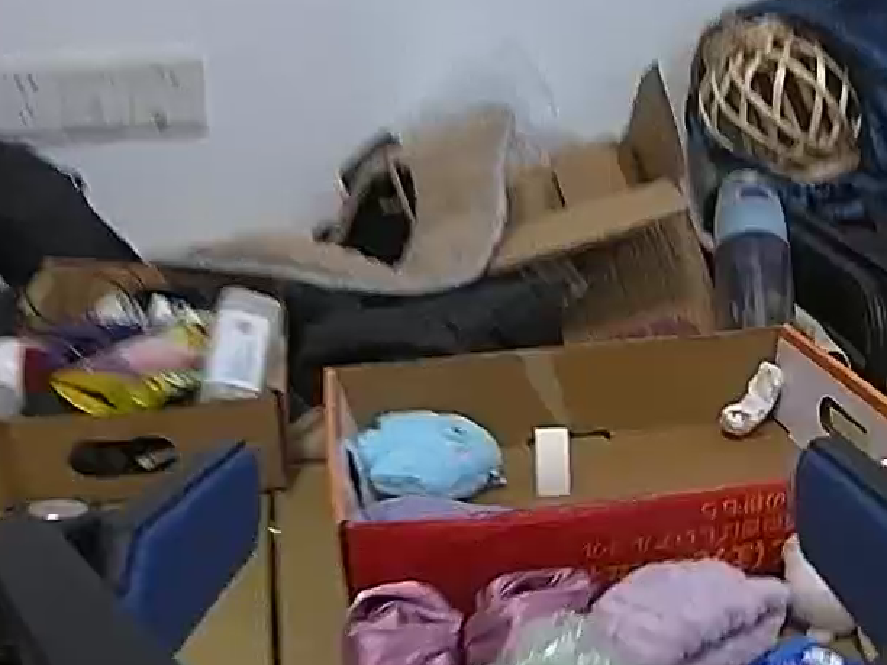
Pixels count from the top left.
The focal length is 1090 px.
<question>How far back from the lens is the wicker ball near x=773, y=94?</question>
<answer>The wicker ball near x=773, y=94 sits about 1.208 m away.</answer>
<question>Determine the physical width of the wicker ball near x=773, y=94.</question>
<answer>Roughly 0.186 m.</answer>
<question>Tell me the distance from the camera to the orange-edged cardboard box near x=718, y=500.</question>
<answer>Estimated at 0.540 m.</answer>
